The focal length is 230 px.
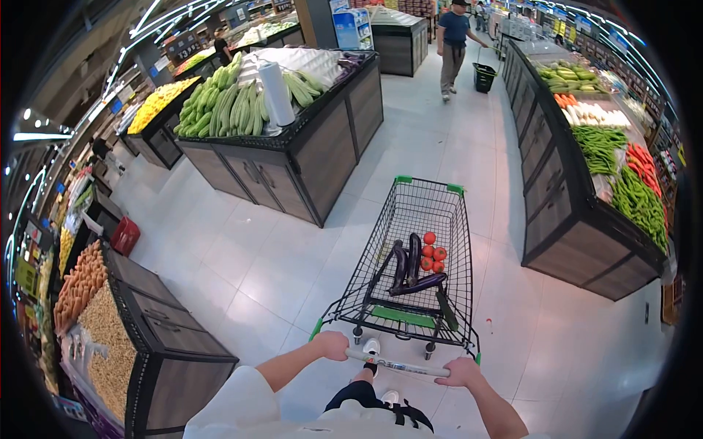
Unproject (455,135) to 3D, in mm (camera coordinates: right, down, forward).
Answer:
(1158, -946, 2082)

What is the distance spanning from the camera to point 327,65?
1440 millimetres

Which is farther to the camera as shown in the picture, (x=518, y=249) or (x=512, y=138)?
(x=512, y=138)

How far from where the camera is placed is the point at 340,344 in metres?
0.565

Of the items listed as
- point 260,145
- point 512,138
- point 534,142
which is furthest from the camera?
point 512,138

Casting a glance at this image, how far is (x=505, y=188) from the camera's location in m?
1.681

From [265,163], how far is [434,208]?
1.030 meters

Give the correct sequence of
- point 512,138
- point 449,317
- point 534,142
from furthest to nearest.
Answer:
point 512,138 → point 534,142 → point 449,317

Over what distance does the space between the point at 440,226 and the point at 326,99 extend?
3.452ft

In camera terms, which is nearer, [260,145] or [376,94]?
[260,145]

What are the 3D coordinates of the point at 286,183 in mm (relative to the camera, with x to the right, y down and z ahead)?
(-396, -259, 1409)

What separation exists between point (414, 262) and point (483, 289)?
2.345 feet

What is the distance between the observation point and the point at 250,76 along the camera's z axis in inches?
48.28

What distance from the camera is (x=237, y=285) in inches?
64.61

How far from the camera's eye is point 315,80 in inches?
51.12

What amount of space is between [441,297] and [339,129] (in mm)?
1311

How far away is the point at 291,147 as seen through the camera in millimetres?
1165

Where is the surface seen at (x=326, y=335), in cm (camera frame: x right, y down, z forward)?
(-5.8, 31.6, 57.8)

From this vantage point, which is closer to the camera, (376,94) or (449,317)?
(449,317)

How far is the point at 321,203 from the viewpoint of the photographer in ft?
5.460

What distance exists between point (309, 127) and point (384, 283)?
991mm

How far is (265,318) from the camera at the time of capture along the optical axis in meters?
1.525

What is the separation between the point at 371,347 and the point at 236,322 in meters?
1.068
